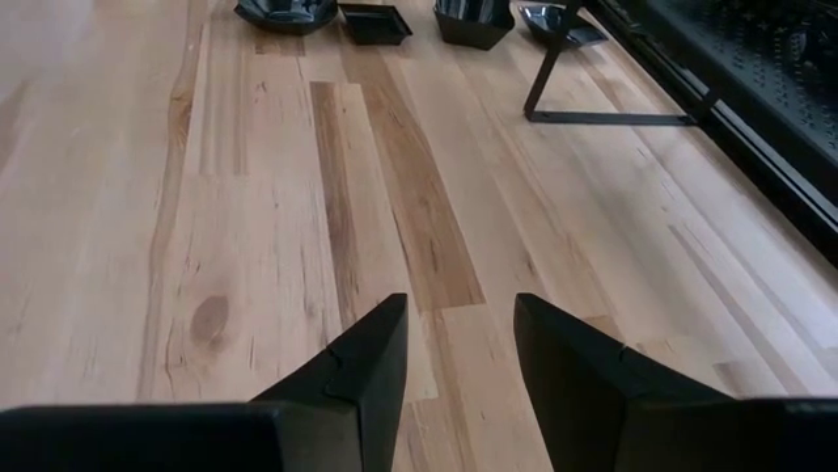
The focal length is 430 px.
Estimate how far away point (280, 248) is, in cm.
25.7
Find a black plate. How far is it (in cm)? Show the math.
Pixel: (376, 25)
Edges: (347, 24), (406, 24)
Size in pixels = 406 − 347 = 59 px
Real size ≈ 6.0 cm
Distance = focal length × real size ÷ size in pixels = 430 × 6.0 ÷ 59 = 43.7 cm
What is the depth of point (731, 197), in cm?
39.2
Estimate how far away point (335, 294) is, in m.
0.246
